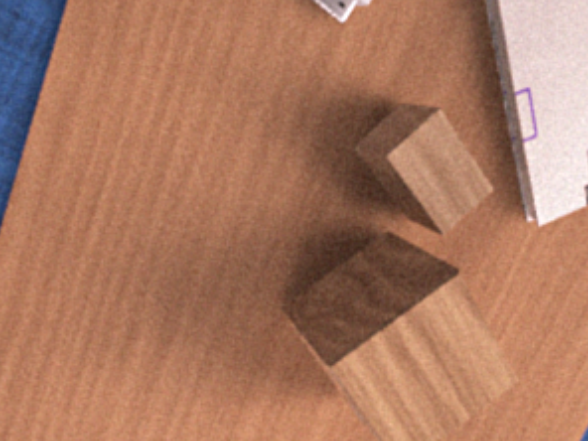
If I'm looking through this camera, how far away is the block at pixel (424, 167) in centimetres?

Approx. 24.4cm

What distance separates the cube at pixel (402, 344) from the camera in centimetres?

Approx. 22.6cm

What's the straight distance from the block at pixel (424, 167) over to the cube at pixel (402, 344) in centimetres?

Approx. 6.8cm

Tell me the distance from the camera to the surface at (370, 187). Give it in centimetres.

Approx. 27.3cm

Say the depth of the surface at (267, 400). Give it in centimetres.

Approx. 28.2cm

So how far away from us is the surface at (503, 50) in this picture in centimetres?

Approx. 27.3cm

